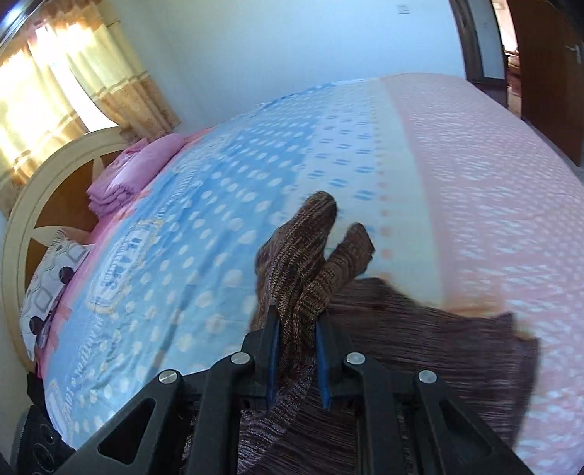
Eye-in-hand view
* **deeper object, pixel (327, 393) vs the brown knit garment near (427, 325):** The brown knit garment near (427, 325)
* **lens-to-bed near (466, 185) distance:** 0.270 m
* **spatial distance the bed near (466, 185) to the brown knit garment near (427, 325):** 0.224 m
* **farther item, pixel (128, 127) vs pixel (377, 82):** Pixel (128, 127)
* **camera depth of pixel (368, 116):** 0.532 m
